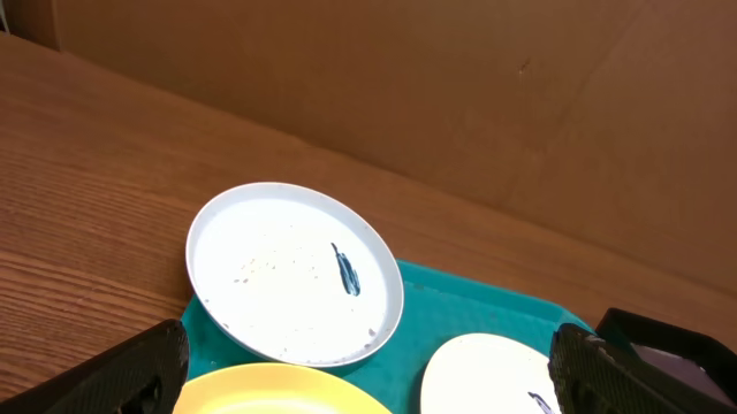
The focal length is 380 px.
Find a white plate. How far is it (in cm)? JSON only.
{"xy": [280, 303], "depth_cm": 28.9}
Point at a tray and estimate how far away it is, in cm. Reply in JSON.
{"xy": [456, 306], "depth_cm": 38.5}
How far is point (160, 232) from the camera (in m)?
0.321
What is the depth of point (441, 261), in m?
0.444
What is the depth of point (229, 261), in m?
0.290
